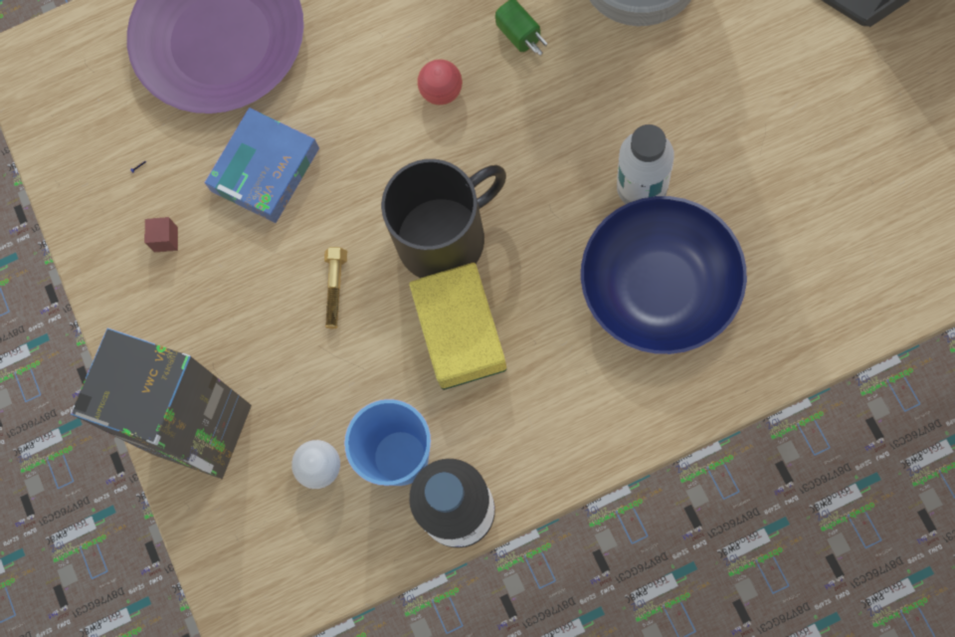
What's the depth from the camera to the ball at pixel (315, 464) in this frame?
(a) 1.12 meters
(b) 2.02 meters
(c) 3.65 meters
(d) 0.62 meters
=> (a)
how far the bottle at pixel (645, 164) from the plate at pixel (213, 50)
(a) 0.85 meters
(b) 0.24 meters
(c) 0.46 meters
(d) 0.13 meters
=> (c)
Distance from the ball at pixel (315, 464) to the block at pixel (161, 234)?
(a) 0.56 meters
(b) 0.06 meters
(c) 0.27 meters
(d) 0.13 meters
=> (c)
